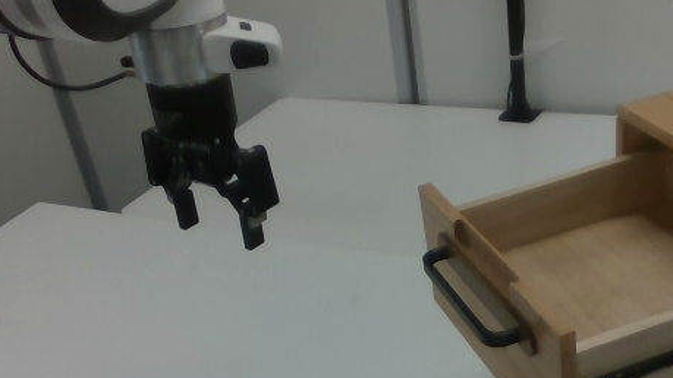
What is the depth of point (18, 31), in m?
0.706
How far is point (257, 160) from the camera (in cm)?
80.5
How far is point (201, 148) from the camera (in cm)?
82.3
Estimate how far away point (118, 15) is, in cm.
66.1
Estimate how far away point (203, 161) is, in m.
0.820
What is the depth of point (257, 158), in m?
0.805
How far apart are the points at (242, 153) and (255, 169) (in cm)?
1.9
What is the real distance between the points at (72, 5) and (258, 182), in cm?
22.5
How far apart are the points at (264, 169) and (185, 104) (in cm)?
8.9
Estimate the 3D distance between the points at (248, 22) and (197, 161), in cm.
13.4
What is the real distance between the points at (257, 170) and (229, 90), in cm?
7.6
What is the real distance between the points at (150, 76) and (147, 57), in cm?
1.7
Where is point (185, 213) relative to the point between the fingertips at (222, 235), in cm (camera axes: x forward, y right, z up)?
1.2, -3.9, 2.3
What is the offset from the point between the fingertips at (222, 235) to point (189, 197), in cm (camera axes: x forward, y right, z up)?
1.1, -3.5, 3.9
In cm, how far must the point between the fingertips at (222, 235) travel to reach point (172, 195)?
6.3
